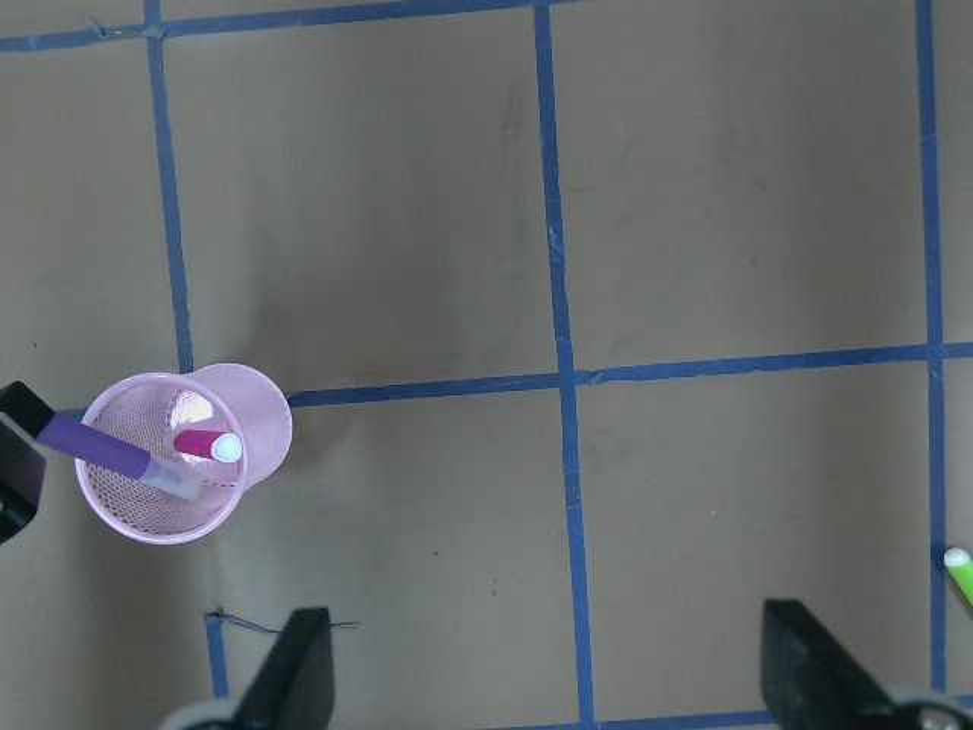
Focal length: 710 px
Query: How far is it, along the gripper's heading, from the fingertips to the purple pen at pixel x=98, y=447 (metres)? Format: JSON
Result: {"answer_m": 0.174}
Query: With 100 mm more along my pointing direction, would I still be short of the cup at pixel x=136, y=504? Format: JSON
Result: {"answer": true}
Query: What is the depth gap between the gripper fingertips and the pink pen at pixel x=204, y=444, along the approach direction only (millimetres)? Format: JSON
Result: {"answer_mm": 218}
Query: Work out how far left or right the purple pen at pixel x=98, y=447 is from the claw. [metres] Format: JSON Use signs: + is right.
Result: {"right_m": -0.197}
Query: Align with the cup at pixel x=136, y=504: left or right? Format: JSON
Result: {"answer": "left"}
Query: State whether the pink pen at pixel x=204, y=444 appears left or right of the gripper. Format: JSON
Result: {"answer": "left"}
